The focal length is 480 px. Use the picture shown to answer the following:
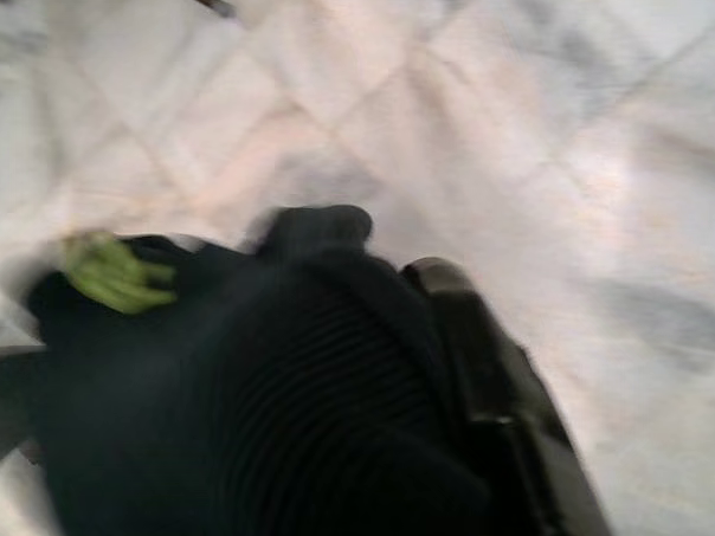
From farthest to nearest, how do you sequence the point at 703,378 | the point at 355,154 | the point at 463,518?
the point at 355,154 → the point at 703,378 → the point at 463,518

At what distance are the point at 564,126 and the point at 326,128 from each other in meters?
0.372

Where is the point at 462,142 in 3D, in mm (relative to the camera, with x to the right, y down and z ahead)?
(159, -190, 725)

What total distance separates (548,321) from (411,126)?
362 millimetres

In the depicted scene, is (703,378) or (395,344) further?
(703,378)

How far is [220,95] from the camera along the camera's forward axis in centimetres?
87.7

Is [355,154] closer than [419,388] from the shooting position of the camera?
No

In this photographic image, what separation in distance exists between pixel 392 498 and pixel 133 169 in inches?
38.04

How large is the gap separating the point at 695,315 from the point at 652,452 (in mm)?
177

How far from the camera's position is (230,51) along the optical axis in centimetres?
88.8

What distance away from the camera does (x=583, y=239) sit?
25.59 inches

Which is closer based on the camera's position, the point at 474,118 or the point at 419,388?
the point at 419,388

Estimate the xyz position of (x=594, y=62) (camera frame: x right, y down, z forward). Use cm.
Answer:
(34.3, -29.8, 69.0)

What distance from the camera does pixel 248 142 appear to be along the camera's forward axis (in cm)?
84.5

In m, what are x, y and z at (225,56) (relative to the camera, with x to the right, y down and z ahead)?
(-0.248, -0.399, 0.890)

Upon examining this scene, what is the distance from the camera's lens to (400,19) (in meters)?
0.807

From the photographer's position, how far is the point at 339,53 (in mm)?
828

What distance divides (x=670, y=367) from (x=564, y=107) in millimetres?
378

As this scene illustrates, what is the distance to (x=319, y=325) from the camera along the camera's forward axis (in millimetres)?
66

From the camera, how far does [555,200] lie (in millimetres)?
669

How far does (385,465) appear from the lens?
0.072 metres

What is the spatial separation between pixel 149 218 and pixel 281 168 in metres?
0.271

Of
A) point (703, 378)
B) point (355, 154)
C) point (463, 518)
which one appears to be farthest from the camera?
point (355, 154)
